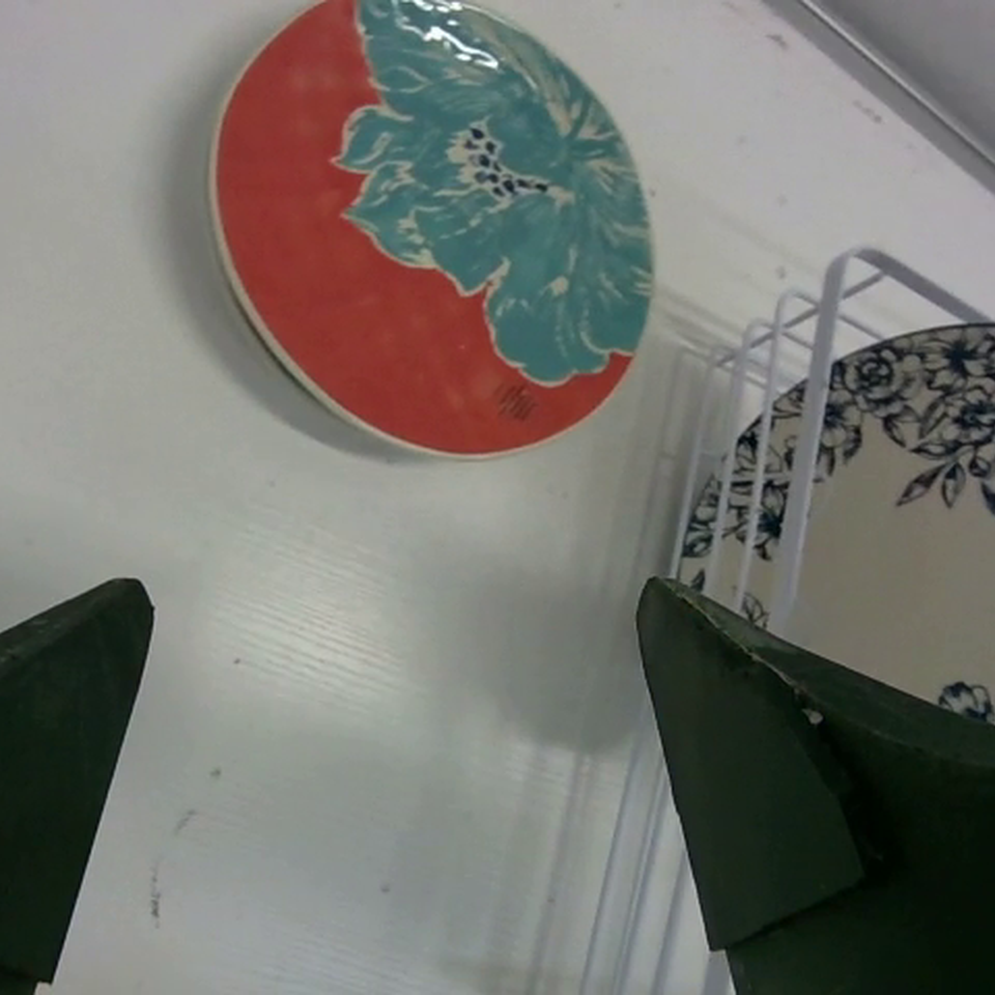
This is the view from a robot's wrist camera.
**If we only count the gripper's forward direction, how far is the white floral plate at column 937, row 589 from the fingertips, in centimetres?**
9.4cm

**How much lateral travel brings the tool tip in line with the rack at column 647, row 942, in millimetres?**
right by 119mm

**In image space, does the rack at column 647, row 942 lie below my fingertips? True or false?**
true

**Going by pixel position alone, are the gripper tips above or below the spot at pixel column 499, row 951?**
above

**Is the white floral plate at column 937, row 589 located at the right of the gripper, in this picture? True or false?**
true

